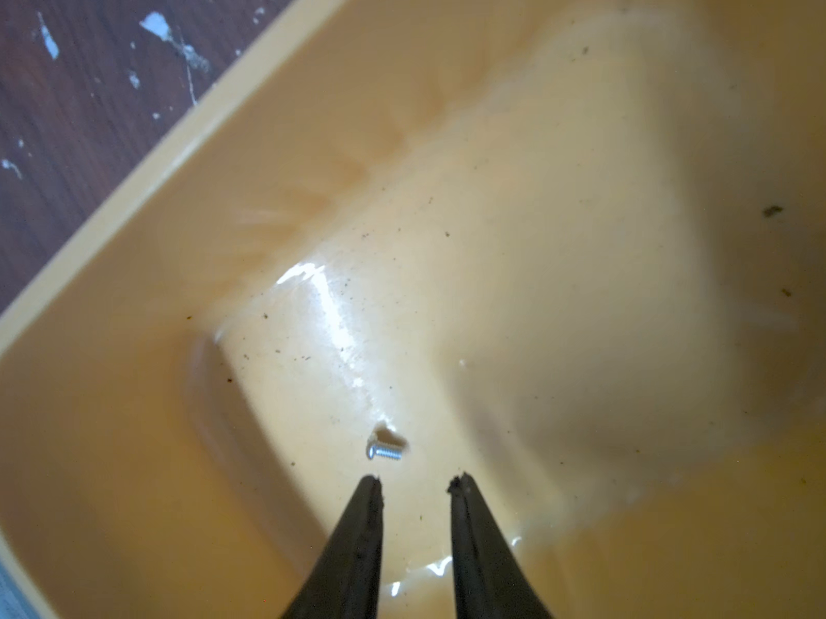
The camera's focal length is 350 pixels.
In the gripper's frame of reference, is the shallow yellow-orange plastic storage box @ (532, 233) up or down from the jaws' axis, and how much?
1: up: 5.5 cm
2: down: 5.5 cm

1

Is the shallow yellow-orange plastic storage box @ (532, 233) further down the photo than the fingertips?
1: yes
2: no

2

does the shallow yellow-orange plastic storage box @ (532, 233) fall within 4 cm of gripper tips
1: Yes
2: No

2

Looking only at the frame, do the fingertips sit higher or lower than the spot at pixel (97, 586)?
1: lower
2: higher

2

